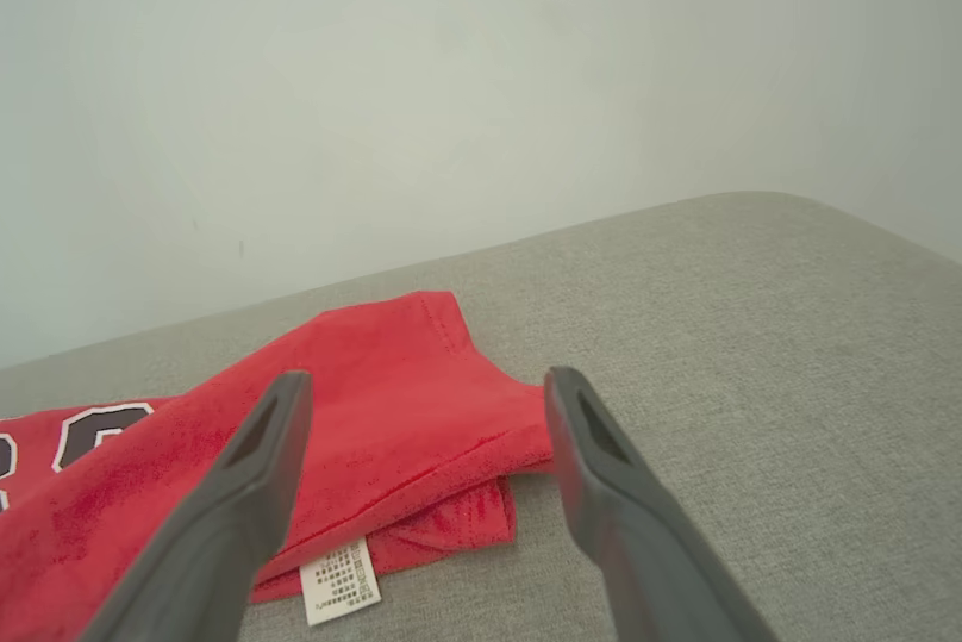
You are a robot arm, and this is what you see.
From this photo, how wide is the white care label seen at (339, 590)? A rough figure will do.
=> approx. 3 cm
